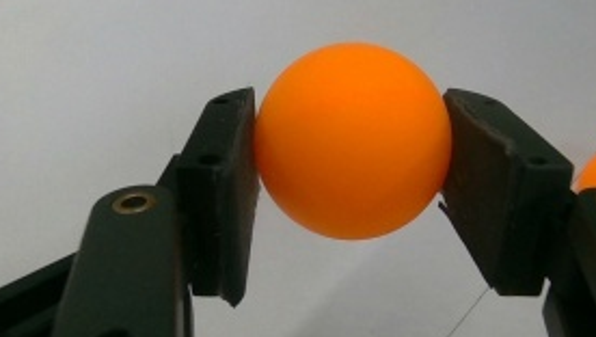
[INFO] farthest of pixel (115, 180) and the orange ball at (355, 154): pixel (115, 180)
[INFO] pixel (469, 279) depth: 18cm
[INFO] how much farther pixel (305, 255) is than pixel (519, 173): 11cm
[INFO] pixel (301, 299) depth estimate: 18cm
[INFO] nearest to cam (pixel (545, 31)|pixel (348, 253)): pixel (348, 253)
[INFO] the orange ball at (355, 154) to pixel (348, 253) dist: 10cm
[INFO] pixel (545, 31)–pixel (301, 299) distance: 22cm
